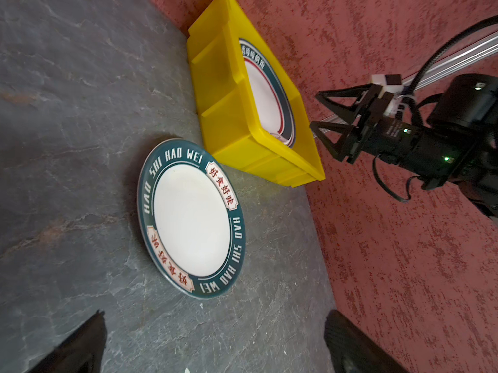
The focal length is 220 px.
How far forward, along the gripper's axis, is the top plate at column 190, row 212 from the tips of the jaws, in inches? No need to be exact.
7in
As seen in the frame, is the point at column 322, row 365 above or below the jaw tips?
below
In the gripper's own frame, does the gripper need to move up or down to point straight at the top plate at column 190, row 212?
down
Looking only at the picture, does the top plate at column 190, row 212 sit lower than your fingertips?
no
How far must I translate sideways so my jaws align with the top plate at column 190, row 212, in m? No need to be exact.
left: 0.03m
